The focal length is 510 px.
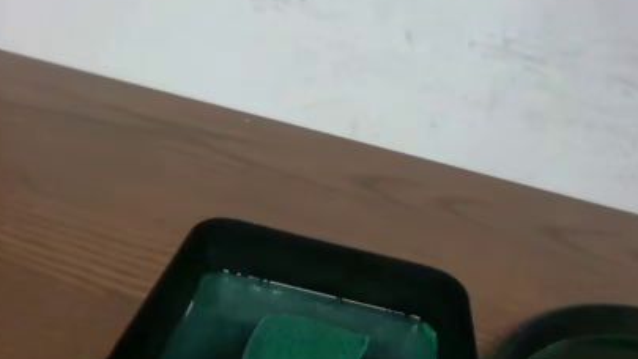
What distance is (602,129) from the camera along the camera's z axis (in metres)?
0.552

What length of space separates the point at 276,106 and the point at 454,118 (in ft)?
0.680

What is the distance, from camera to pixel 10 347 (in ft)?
0.914

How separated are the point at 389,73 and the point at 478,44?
0.096m

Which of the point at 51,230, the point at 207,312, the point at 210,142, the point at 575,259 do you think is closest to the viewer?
the point at 207,312

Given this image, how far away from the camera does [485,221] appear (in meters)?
0.507

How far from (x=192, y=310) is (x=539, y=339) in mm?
239

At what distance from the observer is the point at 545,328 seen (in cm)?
35.7

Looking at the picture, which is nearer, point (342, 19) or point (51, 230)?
point (51, 230)

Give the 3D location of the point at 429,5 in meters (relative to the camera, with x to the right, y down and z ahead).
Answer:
(0.113, -0.177, 0.532)

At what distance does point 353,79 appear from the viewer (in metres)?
0.583

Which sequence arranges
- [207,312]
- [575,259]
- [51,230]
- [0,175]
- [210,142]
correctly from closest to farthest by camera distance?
1. [207,312]
2. [51,230]
3. [0,175]
4. [575,259]
5. [210,142]

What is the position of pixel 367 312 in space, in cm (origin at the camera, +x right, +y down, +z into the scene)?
(3.5, 9.5, 35.9)

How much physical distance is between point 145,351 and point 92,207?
0.173m

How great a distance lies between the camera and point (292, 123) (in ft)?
2.044

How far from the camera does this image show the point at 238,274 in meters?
0.362

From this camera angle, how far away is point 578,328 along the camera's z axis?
1.208 ft

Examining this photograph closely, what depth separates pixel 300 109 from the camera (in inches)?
24.13

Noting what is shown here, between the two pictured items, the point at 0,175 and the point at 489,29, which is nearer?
the point at 0,175

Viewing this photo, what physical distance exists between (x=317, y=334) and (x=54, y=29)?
544mm

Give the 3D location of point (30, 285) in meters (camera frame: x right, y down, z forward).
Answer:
(-0.184, 0.068, 0.321)

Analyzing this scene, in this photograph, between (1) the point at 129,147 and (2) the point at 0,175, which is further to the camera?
(1) the point at 129,147

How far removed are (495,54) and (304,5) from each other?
8.17 inches
